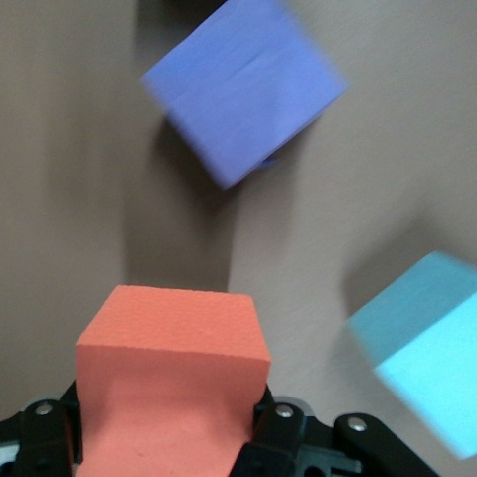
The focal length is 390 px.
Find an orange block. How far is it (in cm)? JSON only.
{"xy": [174, 362], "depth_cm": 11.4}
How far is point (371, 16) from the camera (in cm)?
20.0
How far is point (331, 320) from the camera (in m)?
0.229
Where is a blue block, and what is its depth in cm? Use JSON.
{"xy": [247, 79], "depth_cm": 15.8}
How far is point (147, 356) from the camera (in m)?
0.114
